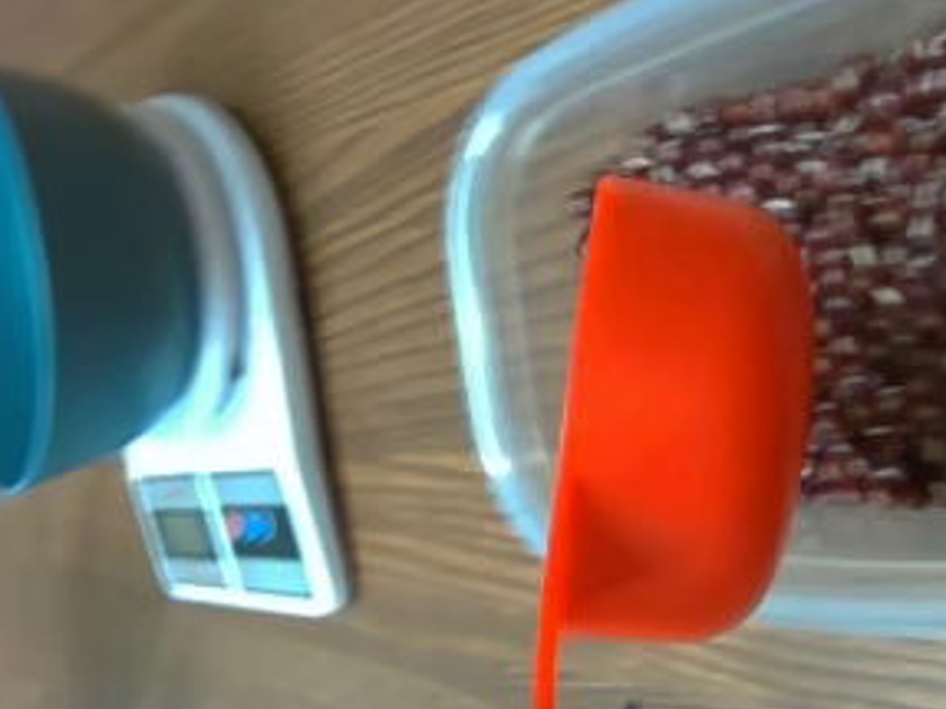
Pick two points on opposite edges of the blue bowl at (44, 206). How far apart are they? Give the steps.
Actual size ~ 13.8 cm
Opposite edges: (17, 72), (86, 462)
Size in pixels = sqrt((86 - 17)**2 + (462 - 72)**2) = 396 px
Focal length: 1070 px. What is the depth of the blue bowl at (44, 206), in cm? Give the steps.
Distance = focal length * actual size / size in pixels = 1070 * 13.8 / 396 = 37.3 cm
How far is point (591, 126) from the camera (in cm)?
23.4
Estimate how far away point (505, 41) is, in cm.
32.7
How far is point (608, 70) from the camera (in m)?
0.212
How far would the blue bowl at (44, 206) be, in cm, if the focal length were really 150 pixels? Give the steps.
Distance = focal length * actual size / size in pixels = 150 * 13.8 / 396 = 5.2 cm
